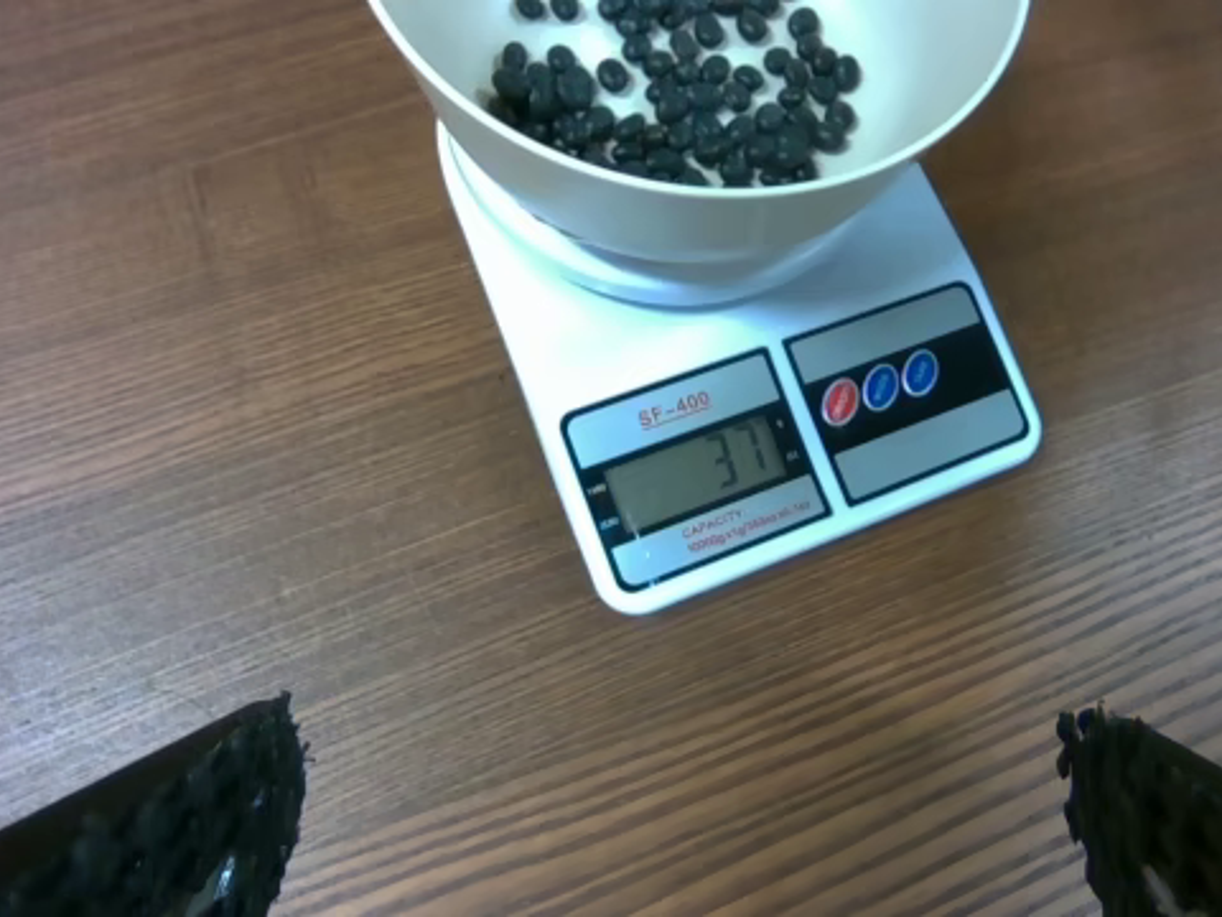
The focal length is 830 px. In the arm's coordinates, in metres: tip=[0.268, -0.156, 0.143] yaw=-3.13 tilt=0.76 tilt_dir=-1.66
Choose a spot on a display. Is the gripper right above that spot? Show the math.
Display: pixel (688, 475)
Going straight down, the gripper lands at: (650, 732)
Error right in the picture ≈ 0.008 m
Error up in the picture ≈ 0.073 m
Picture right, in the arm's axes = (cos(yaw), sin(yaw)) = (cos(-3.13), sin(-3.13)) = (-1.000, -0.012)
Picture up, in the arm's axes = (-sin(yaw), cos(yaw)) = (0.012, -1.000)
Move = error right × picture right + error up × picture up = 0.008 × (-1.000, -0.012) + 0.073 × (0.012, -1.000) = (-0.007, -0.073) m
Goal = tip + move = (0.268, -0.156) + (-0.007, -0.073) = (0.261, -0.229) m
Length of the move = √((-0.007)² + (-0.073)²) = 0.073 m
Lined up (within 0.02 m)? 0.073 ≥ 0.02, so no
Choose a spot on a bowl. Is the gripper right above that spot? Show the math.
Bowl: pixel (933, 47)
Going straight down, the gripper lands at: (650, 732)
Error right in the picture ≈ 0.073 m
Error up in the picture ≈ 0.191 m
Picture right, in the arm's axes = (cos(yaw), sin(yaw)) = (cos(-3.13), sin(-3.13)) = (-1.000, -0.012)
Picture up, in the arm's axes = (-sin(yaw), cos(yaw)) = (0.012, -1.000)
Move = error right × picture right + error up × picture up = 0.073 × (-1.000, -0.012) + 0.191 × (0.012, -1.000) = (-0.071, -0.192) m
Goal = tip + move = (0.268, -0.156) + (-0.071, -0.192) = (0.197, -0.348) m
Length of the move = √((-0.071)² + (-0.192)²) = 0.205 m
Lined up (within 0.02 m)? 0.205 ≥ 0.02, so no
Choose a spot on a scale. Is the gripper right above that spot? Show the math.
Scale: pixel (757, 421)
Going straight down, the gripper lands at: (650, 732)
Error right in the picture ≈ 0.028 m
Error up in the picture ≈ 0.091 m
Picture right, in the arm's axes = (cos(yaw), sin(yaw)) = (cos(-3.13), sin(-3.13)) = (-1.000, -0.012)
Picture up, in the arm's axes = (-sin(yaw), cos(yaw)) = (0.012, -1.000)
Move = error right × picture right + error up × picture up = 0.028 × (-1.000, -0.012) + 0.091 × (0.012, -1.000) = (-0.027, -0.091) m
Goal = tip + move = (0.268, -0.156) + (-0.027, -0.091) = (0.241, -0.247) m
Length of the move = √((-0.027)² + (-0.091)²) = 0.095 m
Lined up (within 0.02 m)? 0.095 ≥ 0.02, so no
